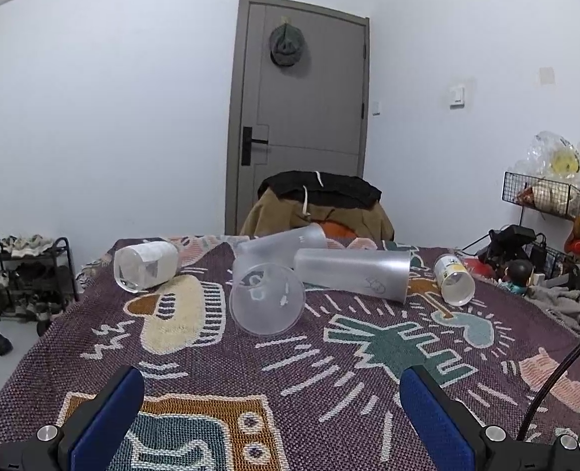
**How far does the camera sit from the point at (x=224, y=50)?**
~1.595 m

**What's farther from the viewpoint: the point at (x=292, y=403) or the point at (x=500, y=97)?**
the point at (x=500, y=97)

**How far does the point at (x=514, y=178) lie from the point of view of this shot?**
~0.789 m

